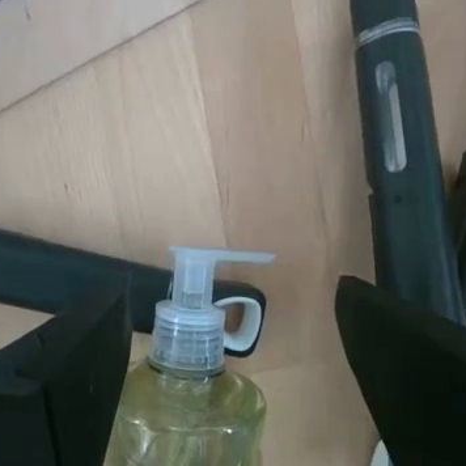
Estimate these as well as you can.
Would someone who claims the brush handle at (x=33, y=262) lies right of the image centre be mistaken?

yes

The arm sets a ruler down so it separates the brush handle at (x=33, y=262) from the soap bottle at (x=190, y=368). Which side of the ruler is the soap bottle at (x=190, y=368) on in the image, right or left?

right

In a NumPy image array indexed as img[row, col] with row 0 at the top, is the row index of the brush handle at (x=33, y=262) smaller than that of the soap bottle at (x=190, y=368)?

yes

